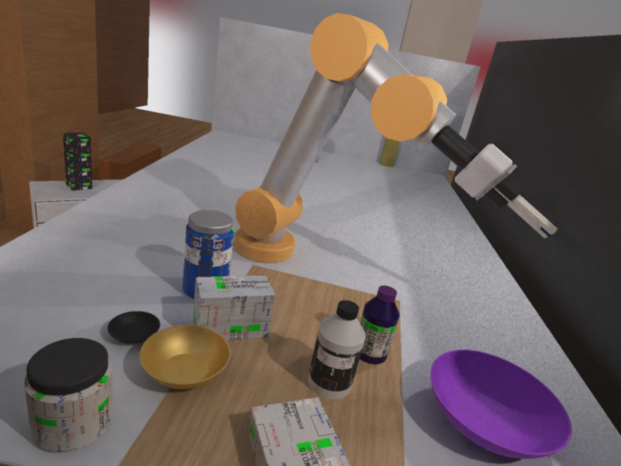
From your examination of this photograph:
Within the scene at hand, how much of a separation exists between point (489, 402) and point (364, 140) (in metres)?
1.506

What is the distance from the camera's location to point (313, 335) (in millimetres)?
750

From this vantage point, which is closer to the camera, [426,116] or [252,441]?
[252,441]

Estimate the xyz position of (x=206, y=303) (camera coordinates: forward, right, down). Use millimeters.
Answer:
(652, -158, 107)

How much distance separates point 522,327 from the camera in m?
0.898

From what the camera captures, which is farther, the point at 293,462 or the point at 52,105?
the point at 52,105

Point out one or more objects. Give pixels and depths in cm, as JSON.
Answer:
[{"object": "box", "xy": [234, 305], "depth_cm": 67.1}, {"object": "jar", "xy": [206, 247], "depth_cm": 73.5}, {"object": "bottle", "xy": [379, 325], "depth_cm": 67.7}]

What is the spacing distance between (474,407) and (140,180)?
3.520 ft

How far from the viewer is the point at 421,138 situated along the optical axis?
2.426 ft

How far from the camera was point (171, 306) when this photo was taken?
0.756 metres

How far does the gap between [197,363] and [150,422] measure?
0.371 feet

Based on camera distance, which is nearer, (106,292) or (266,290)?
(266,290)

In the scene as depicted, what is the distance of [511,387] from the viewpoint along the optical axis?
2.233ft

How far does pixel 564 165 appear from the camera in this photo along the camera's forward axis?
1074mm

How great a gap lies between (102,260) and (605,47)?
1214 mm

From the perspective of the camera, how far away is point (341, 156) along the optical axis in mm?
2014

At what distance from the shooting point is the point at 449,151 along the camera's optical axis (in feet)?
2.438

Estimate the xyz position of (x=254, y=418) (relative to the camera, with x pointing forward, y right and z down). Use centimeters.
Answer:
(52.0, -6.7, 22.5)
